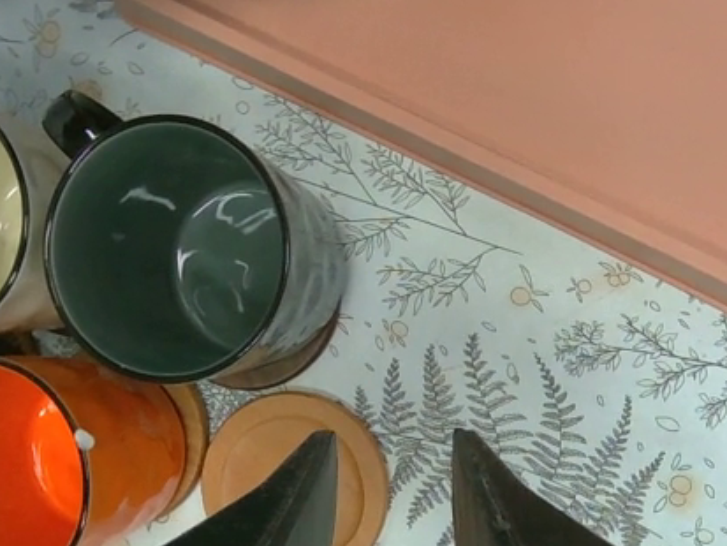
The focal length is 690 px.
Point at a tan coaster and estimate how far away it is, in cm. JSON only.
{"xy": [261, 435], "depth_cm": 32.2}
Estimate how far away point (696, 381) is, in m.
0.293
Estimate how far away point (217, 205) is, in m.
0.305
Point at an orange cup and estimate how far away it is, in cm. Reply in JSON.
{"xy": [18, 458], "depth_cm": 31.6}
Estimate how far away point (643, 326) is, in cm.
29.6
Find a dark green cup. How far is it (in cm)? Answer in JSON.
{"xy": [194, 261], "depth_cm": 31.6}
